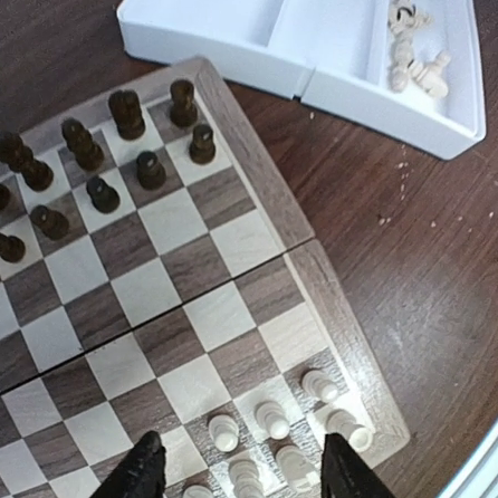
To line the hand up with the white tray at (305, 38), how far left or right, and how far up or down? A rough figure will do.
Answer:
5 centimeters to the right, 14 centimeters up
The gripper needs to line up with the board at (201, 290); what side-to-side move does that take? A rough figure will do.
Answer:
2 centimeters to the left
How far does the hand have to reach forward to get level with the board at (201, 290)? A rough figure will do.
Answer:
~11 centimeters
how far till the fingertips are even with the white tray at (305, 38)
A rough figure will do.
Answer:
~25 centimeters
